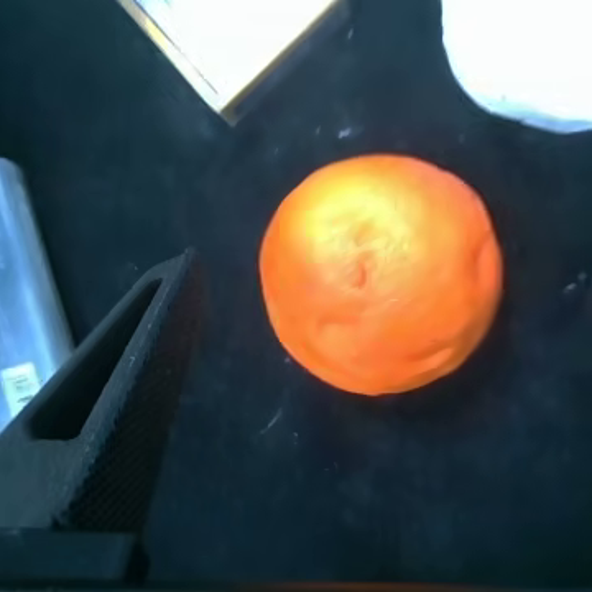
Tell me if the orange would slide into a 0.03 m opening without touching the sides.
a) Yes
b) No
b) No
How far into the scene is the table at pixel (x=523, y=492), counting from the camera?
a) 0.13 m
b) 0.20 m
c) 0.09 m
b) 0.20 m
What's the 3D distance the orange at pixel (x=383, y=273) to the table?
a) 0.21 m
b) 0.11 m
b) 0.11 m
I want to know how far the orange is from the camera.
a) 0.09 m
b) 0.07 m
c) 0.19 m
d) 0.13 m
d) 0.13 m
